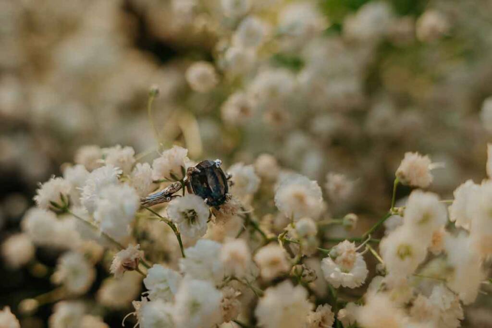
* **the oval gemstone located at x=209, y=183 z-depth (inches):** 4
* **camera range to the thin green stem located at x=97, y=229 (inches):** 5
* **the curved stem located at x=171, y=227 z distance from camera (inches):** 4
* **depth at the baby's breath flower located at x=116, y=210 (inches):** 4
